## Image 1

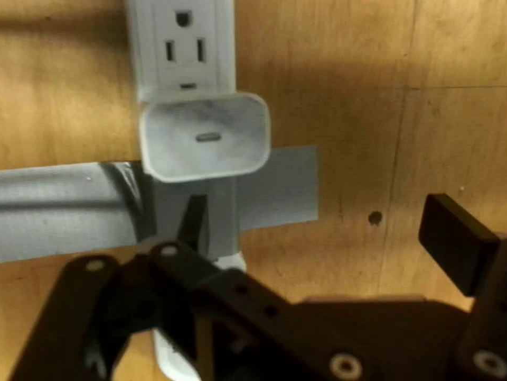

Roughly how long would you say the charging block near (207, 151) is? 4.6 centimeters
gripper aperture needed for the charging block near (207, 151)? 2.9 centimeters
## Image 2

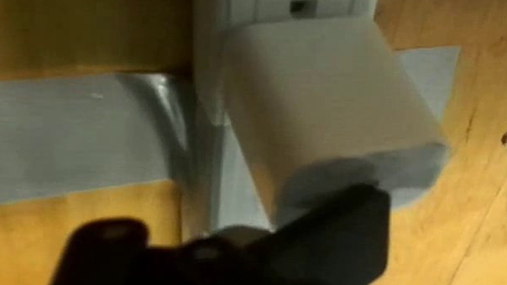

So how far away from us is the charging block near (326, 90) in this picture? 13.8 centimeters
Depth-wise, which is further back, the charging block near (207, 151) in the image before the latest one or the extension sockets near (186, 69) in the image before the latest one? the extension sockets
